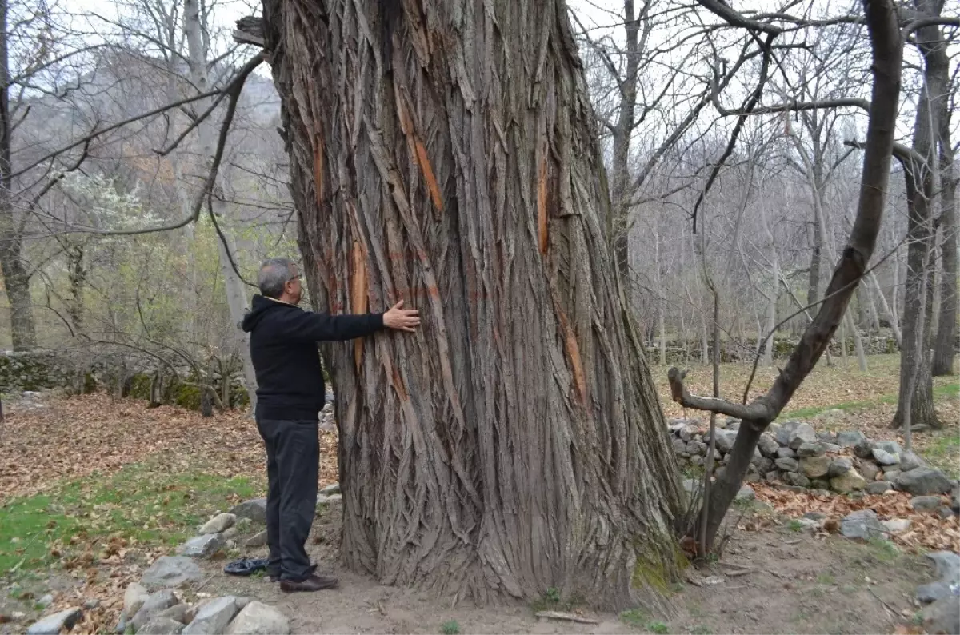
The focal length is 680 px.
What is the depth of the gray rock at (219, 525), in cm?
495.7
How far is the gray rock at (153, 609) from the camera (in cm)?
327.3
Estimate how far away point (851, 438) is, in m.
6.766
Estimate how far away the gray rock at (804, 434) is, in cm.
649.2
